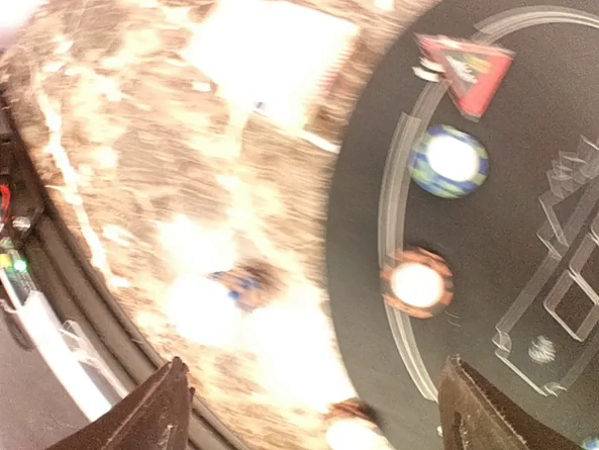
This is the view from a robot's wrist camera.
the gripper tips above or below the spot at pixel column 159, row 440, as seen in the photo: above
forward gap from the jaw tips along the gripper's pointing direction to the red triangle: 185mm
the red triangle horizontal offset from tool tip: 118mm right
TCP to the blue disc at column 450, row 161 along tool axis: 138mm
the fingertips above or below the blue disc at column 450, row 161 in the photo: below
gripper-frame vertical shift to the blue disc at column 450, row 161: 25mm up
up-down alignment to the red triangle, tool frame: 86mm up
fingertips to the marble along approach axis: 195mm
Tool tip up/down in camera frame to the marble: up
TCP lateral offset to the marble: 153mm left
